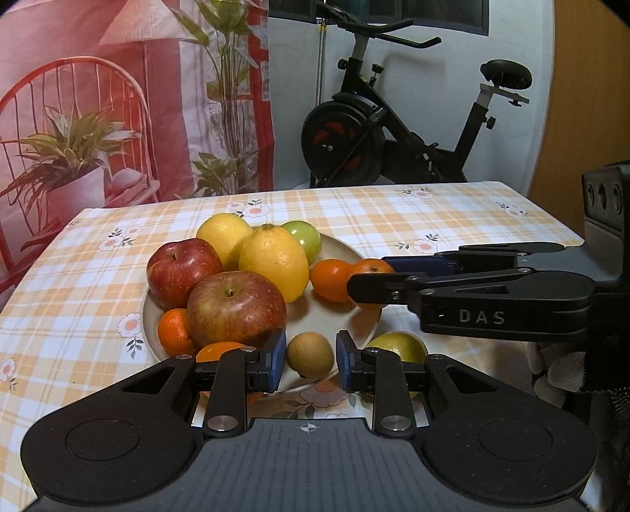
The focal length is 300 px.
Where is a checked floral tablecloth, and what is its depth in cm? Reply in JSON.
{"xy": [452, 212], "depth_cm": 40.0}
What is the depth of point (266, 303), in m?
0.175
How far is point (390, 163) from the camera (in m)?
1.251
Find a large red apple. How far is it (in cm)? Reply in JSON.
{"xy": [236, 307], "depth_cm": 16.7}
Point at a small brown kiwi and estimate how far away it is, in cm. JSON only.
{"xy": [309, 354], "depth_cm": 14.7}
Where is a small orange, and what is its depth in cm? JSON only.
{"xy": [175, 331], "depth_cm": 18.5}
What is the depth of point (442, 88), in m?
1.108
